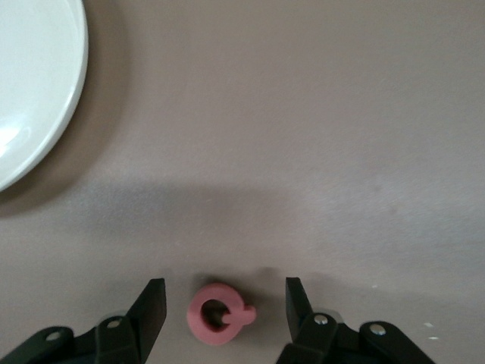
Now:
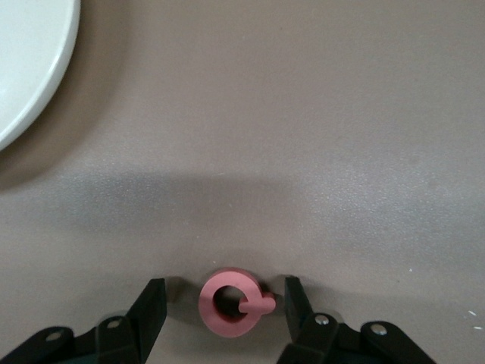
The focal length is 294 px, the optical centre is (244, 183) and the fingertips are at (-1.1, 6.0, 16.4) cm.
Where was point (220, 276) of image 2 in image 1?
[207, 290]
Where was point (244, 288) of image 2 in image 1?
[228, 302]
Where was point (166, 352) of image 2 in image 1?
[159, 358]
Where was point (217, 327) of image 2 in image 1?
[203, 335]
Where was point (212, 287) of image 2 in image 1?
[200, 300]
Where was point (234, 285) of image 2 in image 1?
[219, 299]
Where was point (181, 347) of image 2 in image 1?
[172, 354]
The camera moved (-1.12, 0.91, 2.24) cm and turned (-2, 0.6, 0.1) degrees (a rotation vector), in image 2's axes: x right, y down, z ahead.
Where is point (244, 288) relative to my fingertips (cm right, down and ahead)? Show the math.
Match in image 1: (228, 302)
Lens distortion: small
Without the rotation = (228, 302) rotated by (2, -0.6, -0.1) degrees = (225, 290)
Disparity in x = 225 − 244 = -19 px
Pixels from centre = 225 − 244 = -19 px
Depth = (focal length × move right − pixels from centre × move ahead) ÷ disparity = (294 × (-1.12) − (-19) × 2.24) ÷ (-19) = (-329.28 − (-42.56)) ÷ (-19) = -286.72 ÷ (-19) = 15.1 cm
Right of the camera = (x − centre x) × depth ÷ focal length = (244 − 244) × 15.1 ÷ 294 = 0.0 cm
Down from the camera = (y − centre y) × depth ÷ focal length = (288 − 183) × 15.1 ÷ 294 = 5.4 cm
From the fingertips = (right, down, depth) − fingertips = (0.0, 5.4, 15.1) − (-1.1, 6.0, 16.4) = (1.1, -0.6, -1.3) cm
Between the fingers? yes
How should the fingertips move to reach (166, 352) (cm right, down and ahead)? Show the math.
Match in image 1: (159, 358)
Lens distortion: small
Without the rotation = (159, 358) rotated by (2, -0.6, -0.1) degrees = (158, 345)
Disparity in x = 158 − 166 = -8 px, too small to triangulate
Depth ≈ 15.3 cm
Right of the camera = (x − centre x) × depth ÷ focal length = (166 − 244) × 15.3 ÷ 294 = -4.1 cm
Down from the camera = (y − centre y) × depth ÷ focal length = (352 − 183) × 15.3 ÷ 294 = 8.8 cm
From the fingertips = (right, down, depth) − fingertips = (-4.1, 8.8, 15.3) − (-1.1, 6.0, 16.4) = (-3.0, 2.8, -1.1) cm
Between the fingers? no
